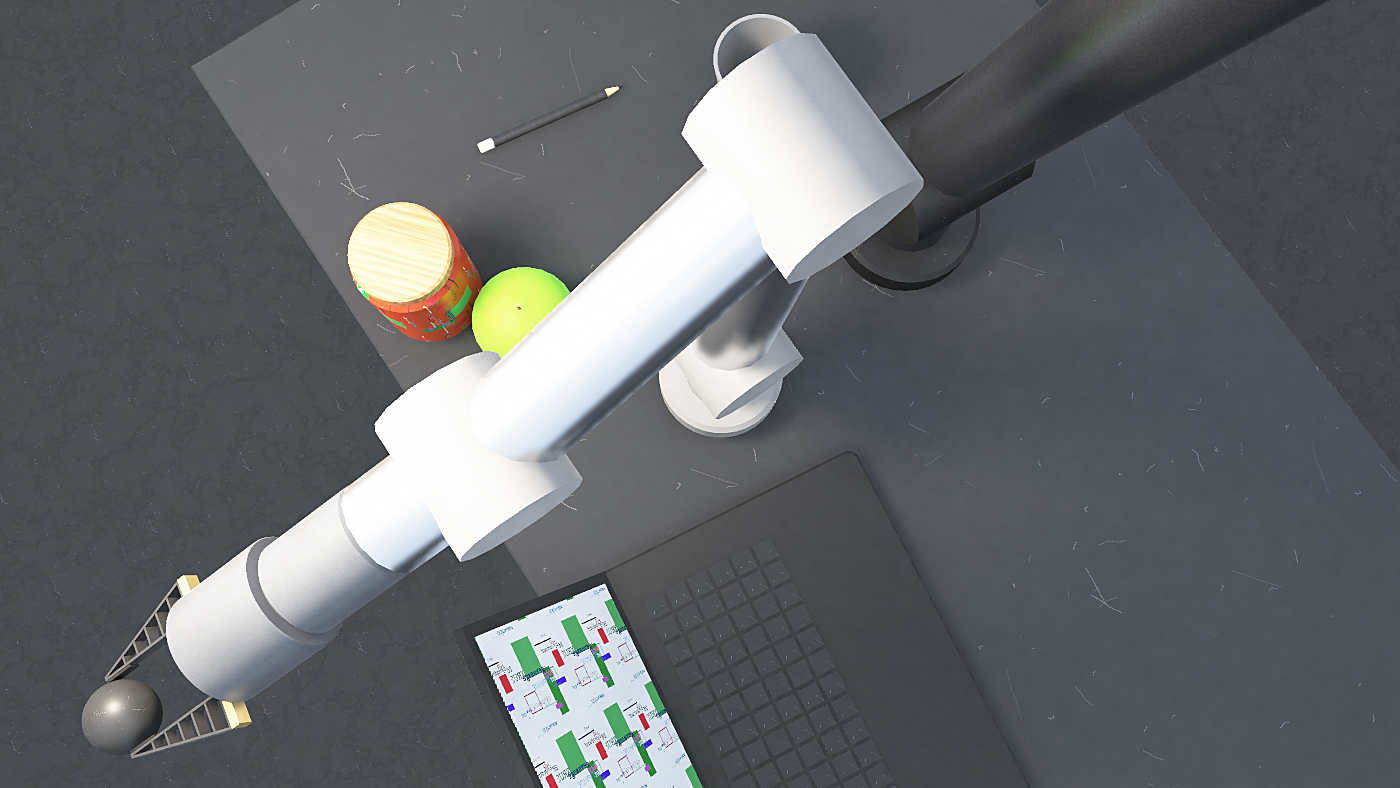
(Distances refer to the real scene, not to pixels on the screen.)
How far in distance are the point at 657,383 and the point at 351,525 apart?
408mm

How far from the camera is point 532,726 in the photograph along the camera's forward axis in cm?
80.7

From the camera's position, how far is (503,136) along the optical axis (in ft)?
3.417

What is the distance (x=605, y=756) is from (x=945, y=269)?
1.496ft

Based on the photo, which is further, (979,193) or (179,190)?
(179,190)

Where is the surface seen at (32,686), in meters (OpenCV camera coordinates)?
(-0.976, 0.428, 1.843)

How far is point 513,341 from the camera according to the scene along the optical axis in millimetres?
952

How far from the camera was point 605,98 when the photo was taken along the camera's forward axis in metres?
1.052

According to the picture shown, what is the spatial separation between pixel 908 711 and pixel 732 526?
19.5cm

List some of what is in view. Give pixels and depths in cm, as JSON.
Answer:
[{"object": "pen", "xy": [546, 119], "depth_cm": 104.5}, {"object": "ball", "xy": [121, 716], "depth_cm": 71.2}]

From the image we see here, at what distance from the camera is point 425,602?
187.1 cm

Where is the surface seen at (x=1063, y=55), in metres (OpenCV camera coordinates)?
(0.169, -0.157, 0.586)

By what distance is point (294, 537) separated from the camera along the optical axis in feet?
2.177

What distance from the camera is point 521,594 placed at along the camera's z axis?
187.5cm

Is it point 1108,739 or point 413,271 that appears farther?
point 1108,739

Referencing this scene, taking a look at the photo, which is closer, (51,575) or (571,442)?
(571,442)

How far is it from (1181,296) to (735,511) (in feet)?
1.343

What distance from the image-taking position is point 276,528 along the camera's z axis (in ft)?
6.186
